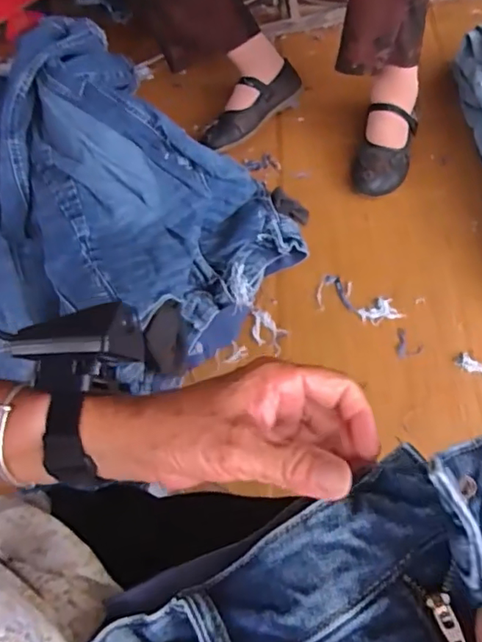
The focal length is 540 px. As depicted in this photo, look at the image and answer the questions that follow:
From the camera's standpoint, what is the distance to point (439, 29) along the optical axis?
3.448 feet

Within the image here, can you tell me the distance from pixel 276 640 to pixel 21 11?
4.940 feet

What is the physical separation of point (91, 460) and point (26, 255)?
0.501 meters

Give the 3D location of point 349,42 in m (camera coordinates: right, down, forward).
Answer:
(0.161, -0.413, 0.751)

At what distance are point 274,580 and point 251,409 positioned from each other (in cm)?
7.5

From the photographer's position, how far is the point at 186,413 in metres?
0.268

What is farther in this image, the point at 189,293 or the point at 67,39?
the point at 67,39

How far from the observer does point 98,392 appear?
0.291 m

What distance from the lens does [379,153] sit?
85.2 cm

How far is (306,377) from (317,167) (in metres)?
0.707

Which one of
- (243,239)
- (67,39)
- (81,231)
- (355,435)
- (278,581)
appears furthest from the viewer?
(67,39)

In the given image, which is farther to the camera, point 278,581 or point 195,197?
point 195,197

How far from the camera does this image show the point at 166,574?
0.284 metres

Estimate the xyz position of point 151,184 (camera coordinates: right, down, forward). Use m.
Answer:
(-0.130, -0.201, 0.760)

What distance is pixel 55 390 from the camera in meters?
0.290

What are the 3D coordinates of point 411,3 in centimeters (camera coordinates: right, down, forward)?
(24.3, -45.4, 71.6)

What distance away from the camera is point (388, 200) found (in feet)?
2.800

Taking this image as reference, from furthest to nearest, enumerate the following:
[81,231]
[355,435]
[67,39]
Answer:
1. [67,39]
2. [81,231]
3. [355,435]

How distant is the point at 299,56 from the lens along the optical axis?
1080 mm

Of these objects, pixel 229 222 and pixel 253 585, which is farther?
pixel 229 222

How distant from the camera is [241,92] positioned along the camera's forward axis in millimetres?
924

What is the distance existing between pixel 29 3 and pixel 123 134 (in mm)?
847

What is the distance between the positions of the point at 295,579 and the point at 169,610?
0.061 metres
